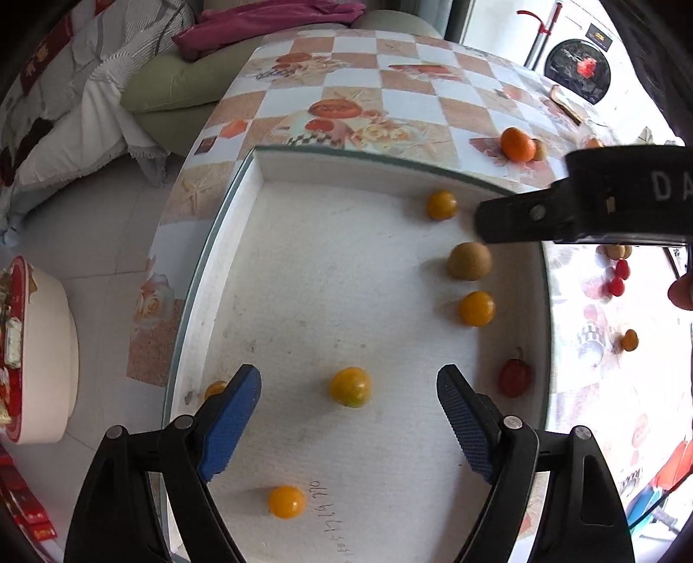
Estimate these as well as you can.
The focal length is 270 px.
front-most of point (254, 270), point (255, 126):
point (254, 270)
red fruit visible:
Yes.
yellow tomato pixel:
(351, 386)
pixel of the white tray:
(225, 243)
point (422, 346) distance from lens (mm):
152
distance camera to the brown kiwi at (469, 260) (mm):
151
